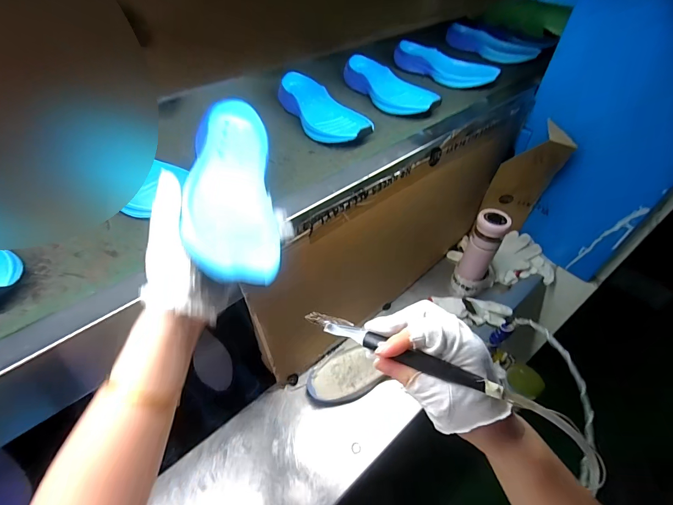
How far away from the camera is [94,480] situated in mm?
252

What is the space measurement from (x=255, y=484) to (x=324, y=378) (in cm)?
21.7

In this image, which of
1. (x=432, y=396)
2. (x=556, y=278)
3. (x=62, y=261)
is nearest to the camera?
(x=432, y=396)

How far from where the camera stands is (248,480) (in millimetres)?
606

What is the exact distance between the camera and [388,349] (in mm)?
274

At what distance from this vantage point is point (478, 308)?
2.730ft

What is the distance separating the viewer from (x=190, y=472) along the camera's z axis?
0.61 meters

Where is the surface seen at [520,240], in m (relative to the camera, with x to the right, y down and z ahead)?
(0.506, -0.034, 0.940)

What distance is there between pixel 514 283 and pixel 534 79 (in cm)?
48.6

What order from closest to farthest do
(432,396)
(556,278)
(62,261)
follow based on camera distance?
(432,396) < (62,261) < (556,278)

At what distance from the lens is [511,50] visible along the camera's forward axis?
2.808 ft

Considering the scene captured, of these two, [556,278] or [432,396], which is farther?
[556,278]

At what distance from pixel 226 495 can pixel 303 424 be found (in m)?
0.17

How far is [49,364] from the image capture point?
42.7 cm

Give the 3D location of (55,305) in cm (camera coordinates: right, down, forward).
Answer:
(-29.0, 5.4, 35.3)

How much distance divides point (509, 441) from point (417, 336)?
0.333ft

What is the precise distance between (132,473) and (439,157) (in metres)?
0.59

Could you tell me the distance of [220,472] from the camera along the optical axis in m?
0.61

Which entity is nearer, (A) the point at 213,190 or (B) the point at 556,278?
(A) the point at 213,190

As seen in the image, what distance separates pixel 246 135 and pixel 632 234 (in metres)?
0.87

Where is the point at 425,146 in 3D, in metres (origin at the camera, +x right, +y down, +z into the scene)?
(0.150, -0.178, 0.575)

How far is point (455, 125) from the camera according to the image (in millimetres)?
618
